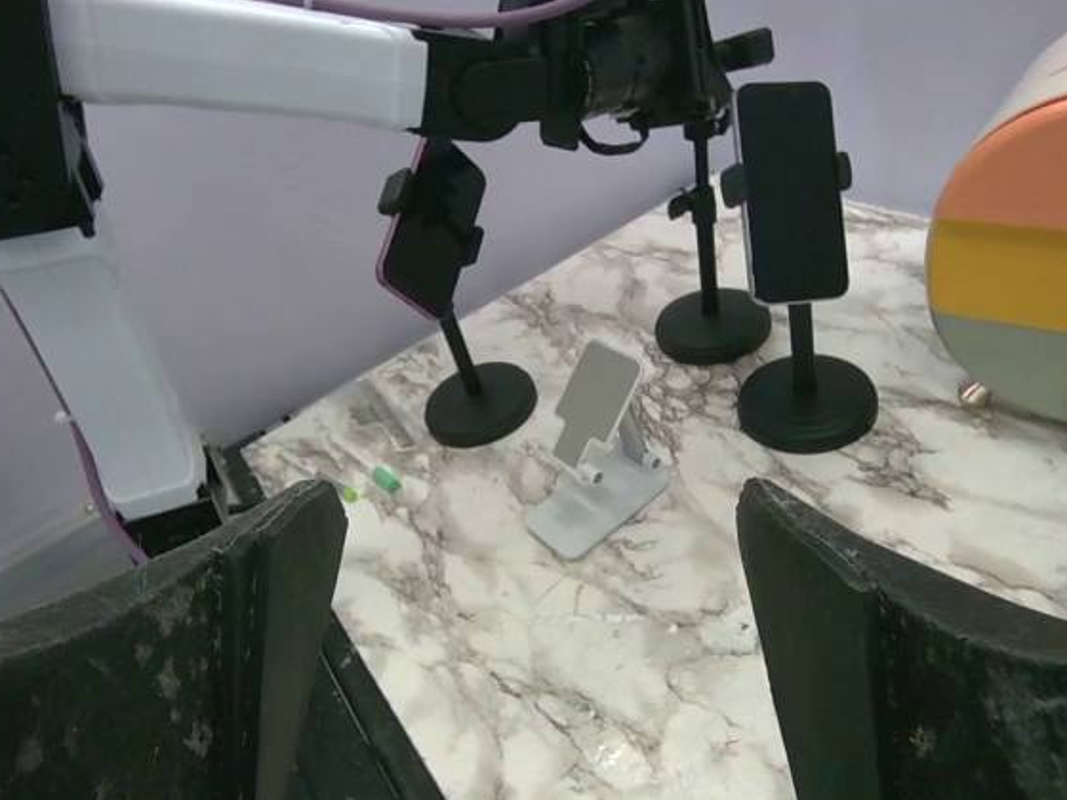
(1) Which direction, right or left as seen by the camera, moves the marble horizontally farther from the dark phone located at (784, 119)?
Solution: Left
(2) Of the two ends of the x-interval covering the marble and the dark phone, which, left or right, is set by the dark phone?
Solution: Right
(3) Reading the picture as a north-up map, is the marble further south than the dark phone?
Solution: Yes
